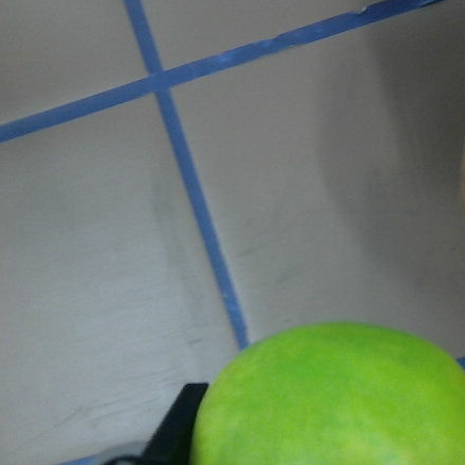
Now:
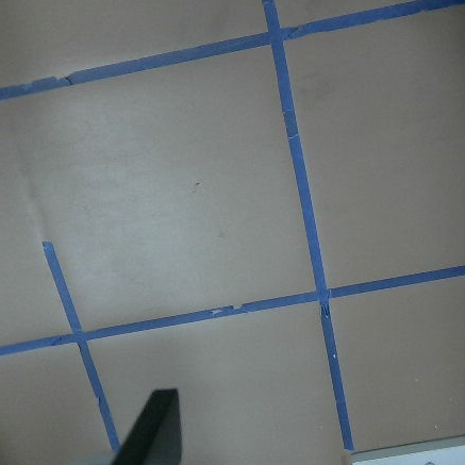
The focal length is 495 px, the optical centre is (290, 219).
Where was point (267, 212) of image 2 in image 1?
out of view
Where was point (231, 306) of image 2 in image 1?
out of view
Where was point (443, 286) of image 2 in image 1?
out of view
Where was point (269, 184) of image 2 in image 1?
out of view
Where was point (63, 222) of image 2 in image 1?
out of view
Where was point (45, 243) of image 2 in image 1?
out of view
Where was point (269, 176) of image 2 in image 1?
out of view
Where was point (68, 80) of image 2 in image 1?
out of view
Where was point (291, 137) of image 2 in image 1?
out of view
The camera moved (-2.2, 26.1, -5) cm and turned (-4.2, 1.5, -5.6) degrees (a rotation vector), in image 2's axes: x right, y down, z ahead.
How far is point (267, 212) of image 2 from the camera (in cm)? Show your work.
Match in image 1: out of view, so can't triangulate
Depth ≈ 45.5 cm
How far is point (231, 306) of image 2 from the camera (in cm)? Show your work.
Match in image 1: out of view, so can't triangulate
Depth ≈ 48.4 cm
